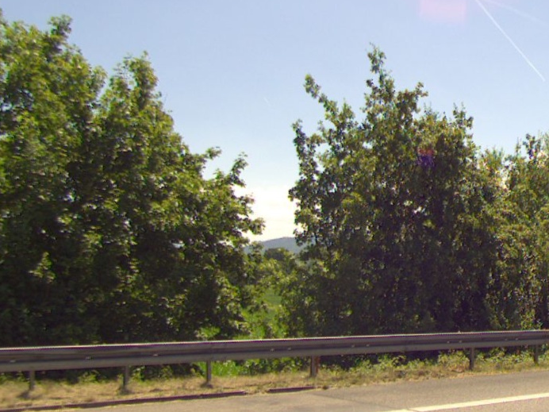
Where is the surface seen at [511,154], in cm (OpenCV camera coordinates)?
(840, -183, 2738)

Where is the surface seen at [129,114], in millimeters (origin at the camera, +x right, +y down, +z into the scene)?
(-3146, -1919, 18745)

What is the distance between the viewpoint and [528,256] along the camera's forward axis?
67.0 feet

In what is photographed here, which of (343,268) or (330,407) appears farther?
(343,268)

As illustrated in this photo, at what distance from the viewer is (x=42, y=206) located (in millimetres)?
15872

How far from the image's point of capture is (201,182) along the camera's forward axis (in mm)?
19662

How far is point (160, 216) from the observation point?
17.1 meters

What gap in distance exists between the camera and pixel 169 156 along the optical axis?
19.2 metres

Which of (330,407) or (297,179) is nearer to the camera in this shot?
(330,407)

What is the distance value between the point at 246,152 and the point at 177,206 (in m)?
3.67

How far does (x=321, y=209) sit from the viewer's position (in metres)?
21.2

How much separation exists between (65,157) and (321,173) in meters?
7.51

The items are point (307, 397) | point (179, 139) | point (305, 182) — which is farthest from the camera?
point (305, 182)

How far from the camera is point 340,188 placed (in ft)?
69.3

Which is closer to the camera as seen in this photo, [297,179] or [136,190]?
[136,190]

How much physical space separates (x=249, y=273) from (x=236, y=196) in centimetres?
187

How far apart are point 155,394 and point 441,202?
1167 cm

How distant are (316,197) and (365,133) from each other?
2.95 meters

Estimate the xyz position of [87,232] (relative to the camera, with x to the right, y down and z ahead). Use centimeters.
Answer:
(-347, 53, 1576)

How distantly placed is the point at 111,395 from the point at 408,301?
1073cm

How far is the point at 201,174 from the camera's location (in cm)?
2001

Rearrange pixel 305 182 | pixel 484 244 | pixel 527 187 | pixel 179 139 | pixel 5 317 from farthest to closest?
1. pixel 527 187
2. pixel 484 244
3. pixel 305 182
4. pixel 179 139
5. pixel 5 317

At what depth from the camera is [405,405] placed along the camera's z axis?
34.3 ft
